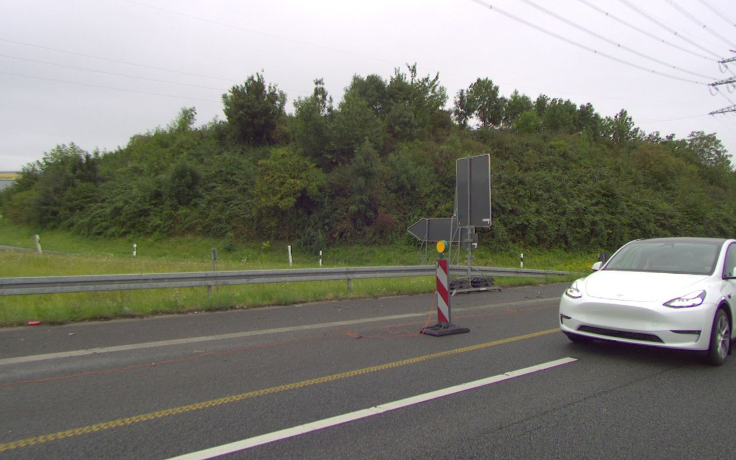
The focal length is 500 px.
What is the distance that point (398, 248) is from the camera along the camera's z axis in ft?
110

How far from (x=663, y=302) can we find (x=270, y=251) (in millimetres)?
28867

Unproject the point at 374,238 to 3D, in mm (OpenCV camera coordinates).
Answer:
(395, 540, 34153)

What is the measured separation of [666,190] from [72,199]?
54.9 metres

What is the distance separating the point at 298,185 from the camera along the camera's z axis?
33428 millimetres

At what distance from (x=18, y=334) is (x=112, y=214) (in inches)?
1322

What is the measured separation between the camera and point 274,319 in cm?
921

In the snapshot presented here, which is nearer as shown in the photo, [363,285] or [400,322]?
[400,322]

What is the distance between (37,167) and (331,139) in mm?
31344

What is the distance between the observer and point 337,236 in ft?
112

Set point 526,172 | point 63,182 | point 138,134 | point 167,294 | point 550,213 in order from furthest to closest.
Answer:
point 138,134 > point 63,182 > point 526,172 > point 550,213 > point 167,294

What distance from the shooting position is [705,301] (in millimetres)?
6276

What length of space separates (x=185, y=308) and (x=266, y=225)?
2445 cm

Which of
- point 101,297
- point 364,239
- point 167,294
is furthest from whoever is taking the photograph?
point 364,239

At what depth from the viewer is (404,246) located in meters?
33.7

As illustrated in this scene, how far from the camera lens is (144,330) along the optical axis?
789 centimetres

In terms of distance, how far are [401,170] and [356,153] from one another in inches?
136

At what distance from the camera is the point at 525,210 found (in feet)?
122

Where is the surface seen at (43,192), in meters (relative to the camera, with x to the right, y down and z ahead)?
(-27.02, -3.03, 40.63)

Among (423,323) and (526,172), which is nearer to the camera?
(423,323)

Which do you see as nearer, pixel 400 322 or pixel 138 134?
pixel 400 322

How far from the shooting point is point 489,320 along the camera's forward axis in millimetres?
9414

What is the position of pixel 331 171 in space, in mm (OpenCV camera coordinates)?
(-2638, -3995, 35871)
